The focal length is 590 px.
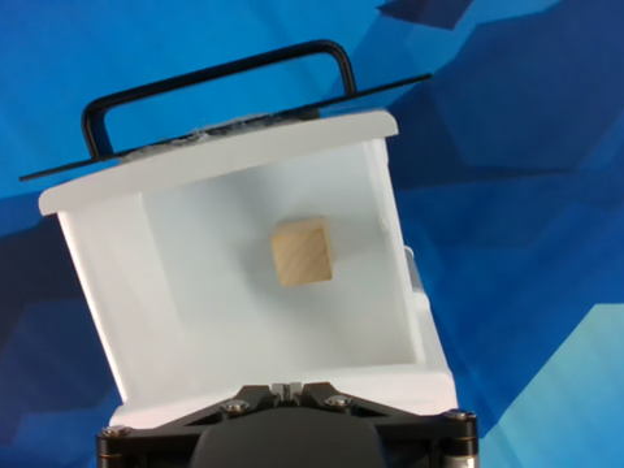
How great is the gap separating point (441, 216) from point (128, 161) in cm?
25.9

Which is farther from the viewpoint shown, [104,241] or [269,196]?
[269,196]

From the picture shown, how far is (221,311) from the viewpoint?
14.52 inches

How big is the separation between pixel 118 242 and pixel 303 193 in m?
0.108

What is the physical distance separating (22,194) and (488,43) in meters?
0.373

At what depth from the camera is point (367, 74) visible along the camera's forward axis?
0.426 m

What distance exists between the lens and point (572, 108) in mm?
423

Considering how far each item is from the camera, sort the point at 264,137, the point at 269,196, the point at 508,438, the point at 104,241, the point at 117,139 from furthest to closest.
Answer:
1. the point at 508,438
2. the point at 117,139
3. the point at 269,196
4. the point at 104,241
5. the point at 264,137

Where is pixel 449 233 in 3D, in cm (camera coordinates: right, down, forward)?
(10.5, 0.0, 45.5)

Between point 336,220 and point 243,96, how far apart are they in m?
0.144

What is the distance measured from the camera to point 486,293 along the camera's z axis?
1.530 ft

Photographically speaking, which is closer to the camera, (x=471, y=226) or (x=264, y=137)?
(x=264, y=137)

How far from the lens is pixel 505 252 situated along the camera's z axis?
45.6 centimetres

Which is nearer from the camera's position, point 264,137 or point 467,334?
point 264,137

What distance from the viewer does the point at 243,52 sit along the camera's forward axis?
42.7 centimetres

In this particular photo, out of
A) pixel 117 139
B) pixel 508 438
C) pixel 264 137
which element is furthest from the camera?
pixel 508 438

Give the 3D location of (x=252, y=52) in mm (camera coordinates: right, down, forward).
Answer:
(-43, -131, 426)

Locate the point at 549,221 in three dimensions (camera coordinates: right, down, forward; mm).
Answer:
(177, -9, 447)

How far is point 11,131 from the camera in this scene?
45.5 centimetres

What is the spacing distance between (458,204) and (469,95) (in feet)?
0.262

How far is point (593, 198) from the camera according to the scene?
1.443ft

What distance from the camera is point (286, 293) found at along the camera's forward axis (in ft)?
1.193

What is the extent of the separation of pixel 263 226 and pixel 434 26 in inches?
7.49
